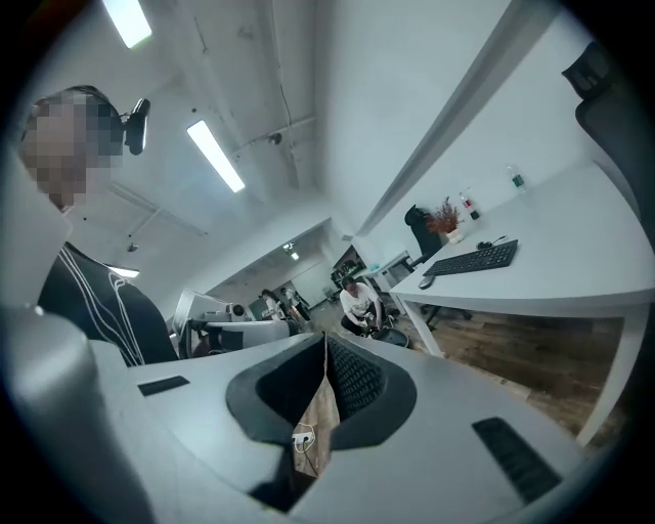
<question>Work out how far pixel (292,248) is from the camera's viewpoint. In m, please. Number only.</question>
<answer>4.90</answer>
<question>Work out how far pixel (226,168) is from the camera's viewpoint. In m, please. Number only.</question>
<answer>1.60</answer>
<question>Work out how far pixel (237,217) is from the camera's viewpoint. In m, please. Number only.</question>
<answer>3.13</answer>
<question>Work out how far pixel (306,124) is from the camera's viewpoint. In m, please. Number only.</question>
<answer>1.86</answer>
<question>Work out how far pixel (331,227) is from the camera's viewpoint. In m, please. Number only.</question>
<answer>3.84</answer>
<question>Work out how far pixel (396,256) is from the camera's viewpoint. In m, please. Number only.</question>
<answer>2.10</answer>
